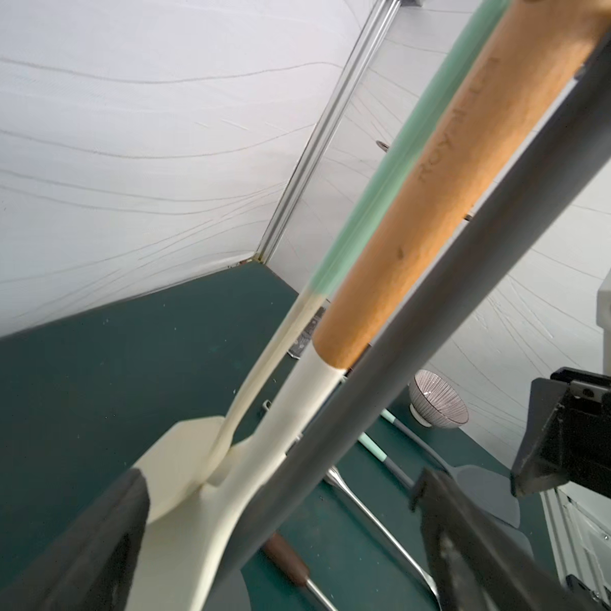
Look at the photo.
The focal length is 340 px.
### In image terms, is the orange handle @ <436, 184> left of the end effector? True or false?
false

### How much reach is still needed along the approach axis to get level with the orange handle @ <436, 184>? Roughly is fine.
0.03 meters

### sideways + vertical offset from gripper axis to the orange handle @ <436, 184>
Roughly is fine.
0.04 meters to the right and 0.07 meters up

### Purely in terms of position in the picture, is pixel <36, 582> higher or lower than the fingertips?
lower

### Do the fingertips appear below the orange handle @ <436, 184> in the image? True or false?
true

